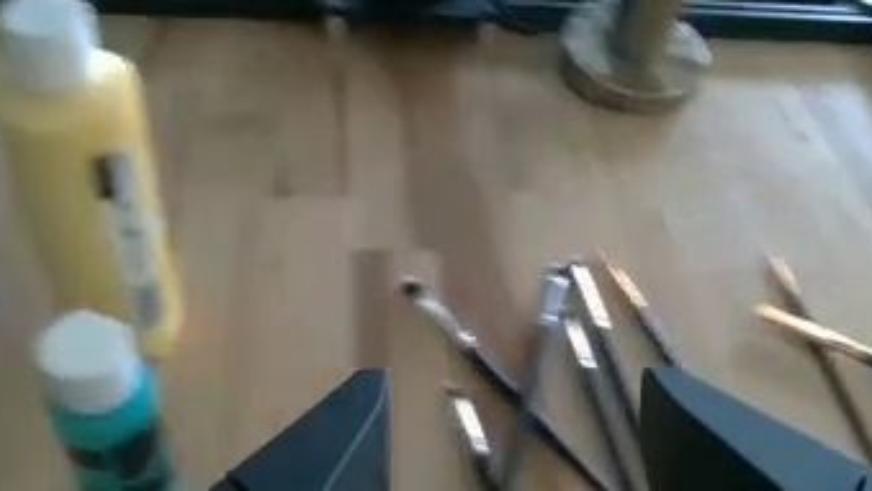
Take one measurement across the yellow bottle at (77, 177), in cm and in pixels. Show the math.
Actual size: about 4.7 cm
Opposite edges: (16, 189), (152, 164)
Size in pixels = sqrt((152 - 16)^2 + (189 - 164)^2) = 138 px
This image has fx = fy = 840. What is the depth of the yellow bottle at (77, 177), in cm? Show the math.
Distance = focal length * actual size / size in pixels = 840 * 4.7 / 138 = 28.6 cm
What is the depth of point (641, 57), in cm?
54.1
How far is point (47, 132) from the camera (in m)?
0.276
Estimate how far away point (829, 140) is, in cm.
54.6
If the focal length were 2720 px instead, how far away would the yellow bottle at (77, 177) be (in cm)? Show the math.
Distance = focal length * actual size / size in pixels = 2720 * 4.7 / 138 = 92.6 cm
